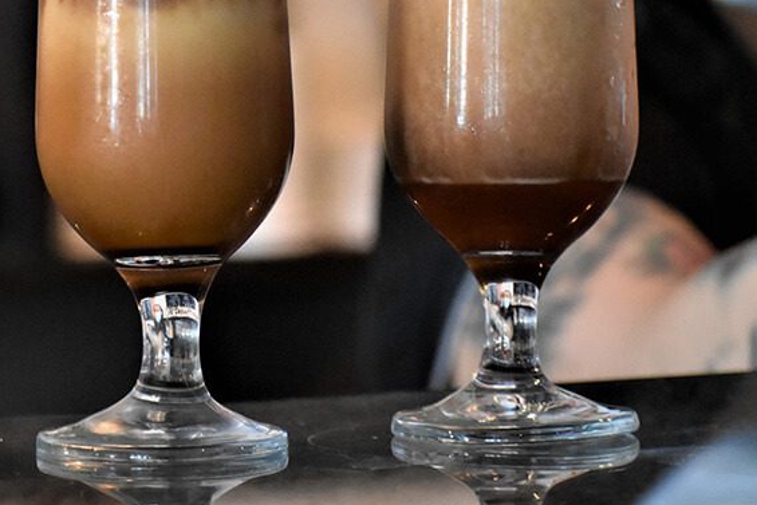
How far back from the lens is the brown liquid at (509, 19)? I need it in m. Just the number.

0.816

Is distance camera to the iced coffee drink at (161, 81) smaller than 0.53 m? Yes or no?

no

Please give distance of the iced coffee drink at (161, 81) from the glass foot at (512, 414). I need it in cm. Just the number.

13.3

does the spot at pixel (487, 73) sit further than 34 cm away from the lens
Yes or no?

yes

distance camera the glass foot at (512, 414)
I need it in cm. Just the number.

81.1

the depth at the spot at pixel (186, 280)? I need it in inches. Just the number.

32.1

